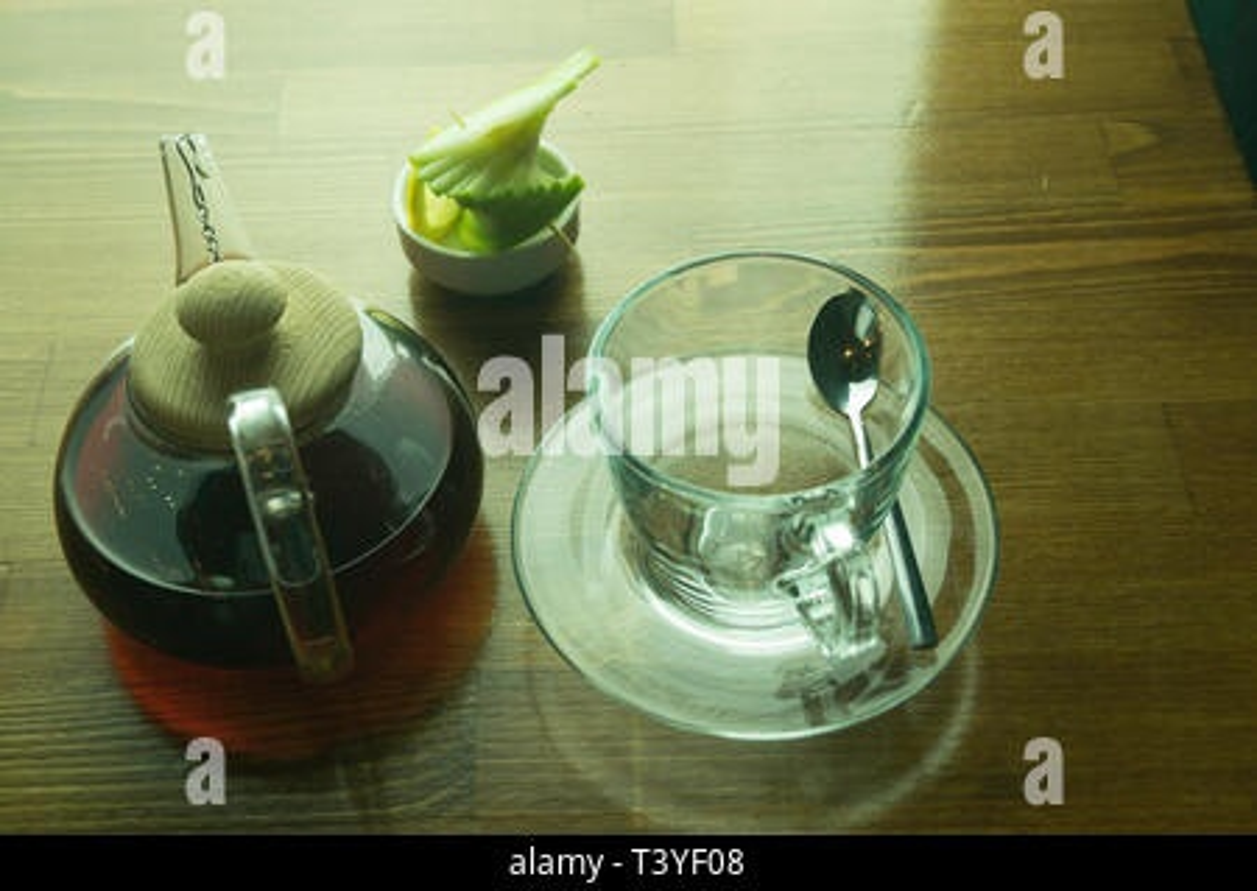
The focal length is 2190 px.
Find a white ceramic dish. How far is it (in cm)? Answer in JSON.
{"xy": [490, 266], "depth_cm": 72.3}
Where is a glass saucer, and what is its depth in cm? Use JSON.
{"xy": [719, 657], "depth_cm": 64.4}
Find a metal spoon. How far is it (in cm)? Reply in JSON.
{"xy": [850, 395], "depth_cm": 67.7}
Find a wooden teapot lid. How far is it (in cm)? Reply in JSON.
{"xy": [244, 347], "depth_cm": 59.2}
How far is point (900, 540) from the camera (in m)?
0.66
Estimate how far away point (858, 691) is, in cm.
63.1
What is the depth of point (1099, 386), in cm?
71.3
